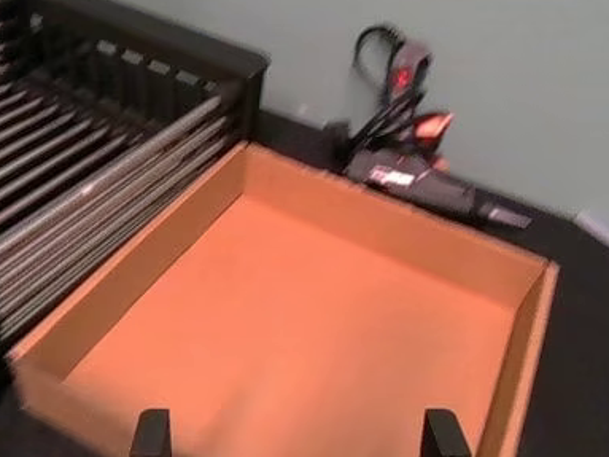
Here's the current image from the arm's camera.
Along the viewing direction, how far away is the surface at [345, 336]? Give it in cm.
Close to 33.8 centimeters.
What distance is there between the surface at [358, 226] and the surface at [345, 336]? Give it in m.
The distance is about 0.079 meters.
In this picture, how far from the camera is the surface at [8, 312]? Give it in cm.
26.6 centimeters from the camera.
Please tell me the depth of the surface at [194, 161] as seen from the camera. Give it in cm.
That's 36.6 centimeters.
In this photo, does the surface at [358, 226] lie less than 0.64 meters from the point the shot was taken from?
Yes.
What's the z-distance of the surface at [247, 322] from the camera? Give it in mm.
Looks like 335 millimeters.
